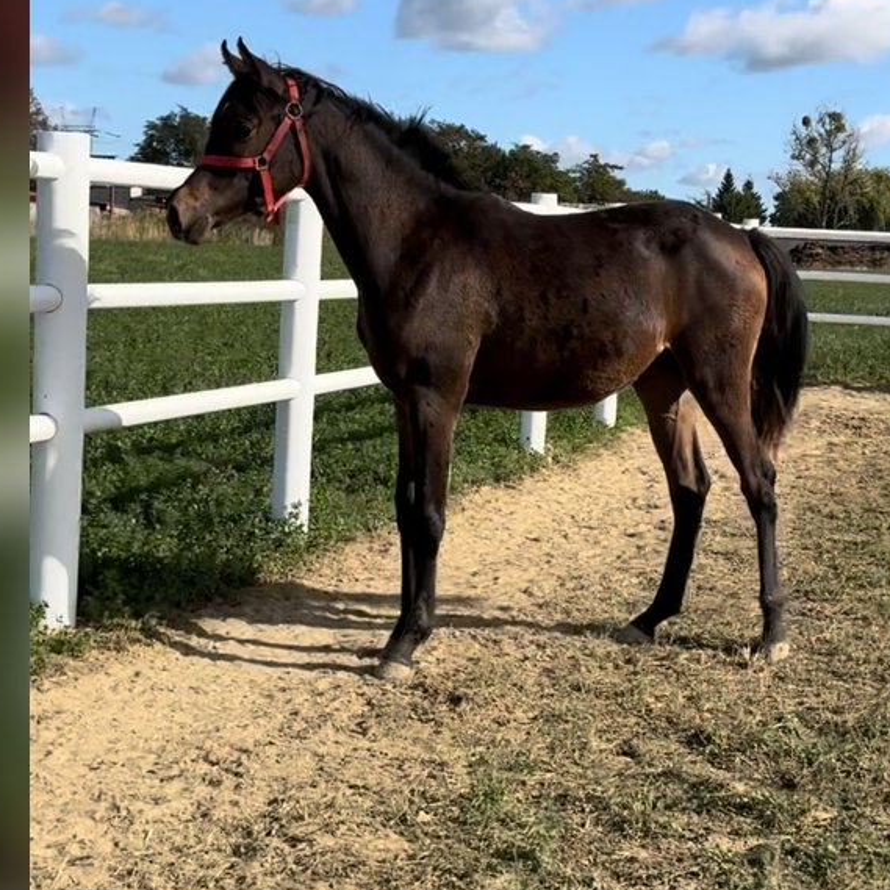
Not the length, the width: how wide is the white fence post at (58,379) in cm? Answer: 13 cm
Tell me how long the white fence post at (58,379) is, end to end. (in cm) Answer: 128 cm
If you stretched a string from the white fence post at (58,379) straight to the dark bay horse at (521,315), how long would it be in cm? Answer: 123 cm
